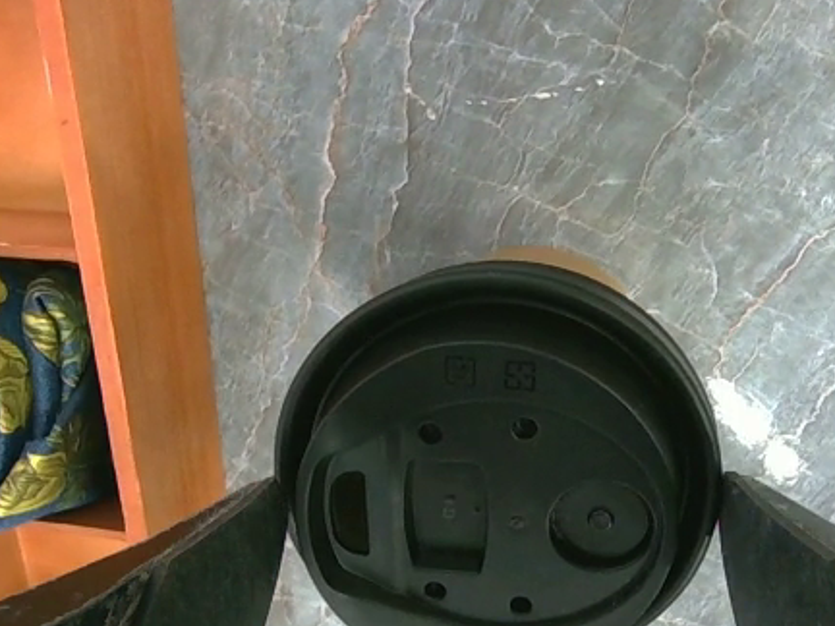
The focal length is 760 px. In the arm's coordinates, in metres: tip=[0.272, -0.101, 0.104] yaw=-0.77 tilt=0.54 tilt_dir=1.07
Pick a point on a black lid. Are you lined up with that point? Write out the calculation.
Black lid: pixel (499, 453)
Going straight down, the gripper lands at: (499, 497)
Error right in the picture ≈ 0.002 m
Error up in the picture ≈ 0.015 m
Picture right, in the arm's axes = (cos(yaw), sin(yaw)) = (cos(-0.77), sin(-0.77)) = (0.718, -0.696)
Picture up, in the arm's axes = (-sin(yaw), cos(yaw)) = (0.696, 0.718)
Move = error right × picture right + error up × picture up = 0.002 × (0.718, -0.696) + 0.015 × (0.696, 0.718) = (0.012, 0.009) m
New position = tip + move = (0.272, -0.101) + (0.012, 0.009) = (0.284, -0.092) m
Distance to move = √(0.012² + 0.009²) = 0.015 m
Lined up (within 0.02 m)? 0.015 < 0.02, so yes
